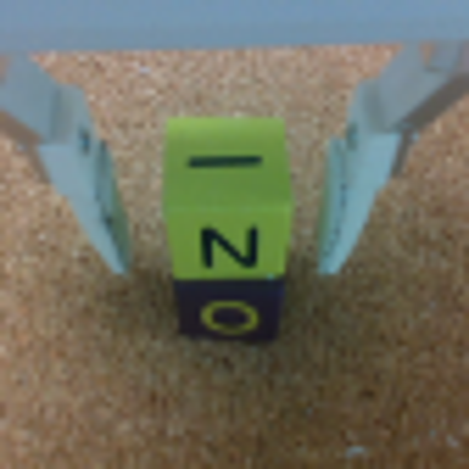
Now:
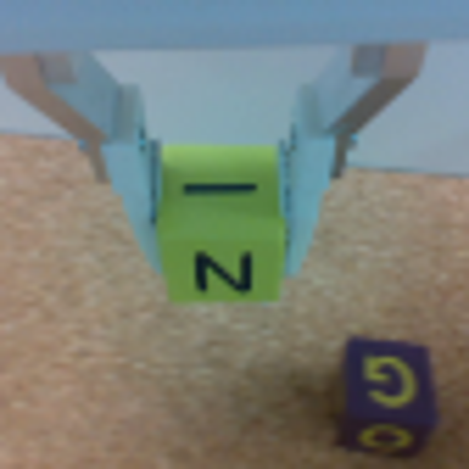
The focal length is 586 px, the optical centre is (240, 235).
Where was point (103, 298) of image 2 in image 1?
out of view
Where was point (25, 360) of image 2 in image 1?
out of view
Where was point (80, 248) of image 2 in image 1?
out of view
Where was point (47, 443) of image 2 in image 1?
out of view
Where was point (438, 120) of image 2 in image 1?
out of view
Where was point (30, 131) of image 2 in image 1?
out of view
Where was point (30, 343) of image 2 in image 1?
out of view
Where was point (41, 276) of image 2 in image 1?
out of view
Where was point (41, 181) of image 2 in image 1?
out of view
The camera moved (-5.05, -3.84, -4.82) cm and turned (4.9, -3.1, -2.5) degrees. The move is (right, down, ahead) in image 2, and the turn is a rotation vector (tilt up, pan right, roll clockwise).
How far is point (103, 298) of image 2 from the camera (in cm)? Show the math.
Match in image 1: out of view, so can't triangulate
Depth by eye ≈ 30.0 cm
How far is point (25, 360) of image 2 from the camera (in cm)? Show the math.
Match in image 1: out of view, so can't triangulate
Depth by eye ≈ 27.9 cm
